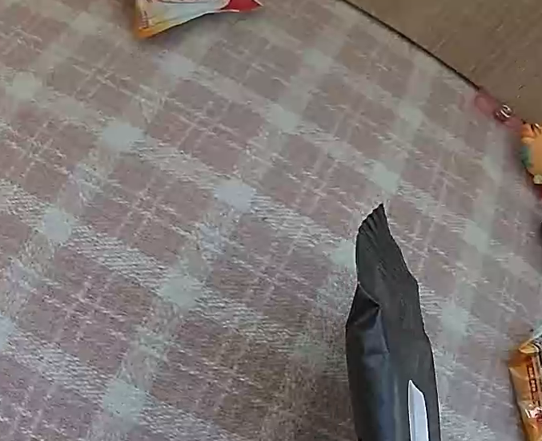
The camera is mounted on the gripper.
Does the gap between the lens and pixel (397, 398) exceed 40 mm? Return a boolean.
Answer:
true
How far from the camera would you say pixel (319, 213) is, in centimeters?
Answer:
17.9 cm
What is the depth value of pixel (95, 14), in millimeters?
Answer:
188 mm
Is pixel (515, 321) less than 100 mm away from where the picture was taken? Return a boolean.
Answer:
false
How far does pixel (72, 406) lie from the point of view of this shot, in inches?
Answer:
5.1 in
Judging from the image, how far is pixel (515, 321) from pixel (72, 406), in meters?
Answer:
0.172 m
